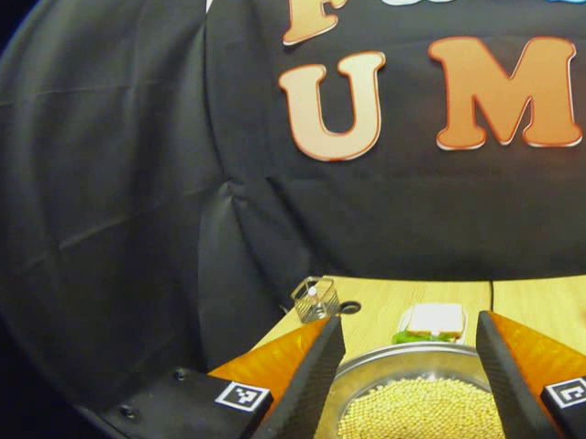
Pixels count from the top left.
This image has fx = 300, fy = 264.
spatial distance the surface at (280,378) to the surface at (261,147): 81.3 centimetres
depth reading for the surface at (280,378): 9.3 centimetres
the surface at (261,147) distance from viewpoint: 84.5 centimetres
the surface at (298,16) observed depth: 61.9 centimetres
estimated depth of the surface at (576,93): 31.8 centimetres
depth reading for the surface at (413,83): 52.1 centimetres
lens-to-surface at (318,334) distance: 12.9 centimetres
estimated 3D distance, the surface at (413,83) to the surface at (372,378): 63.5 centimetres
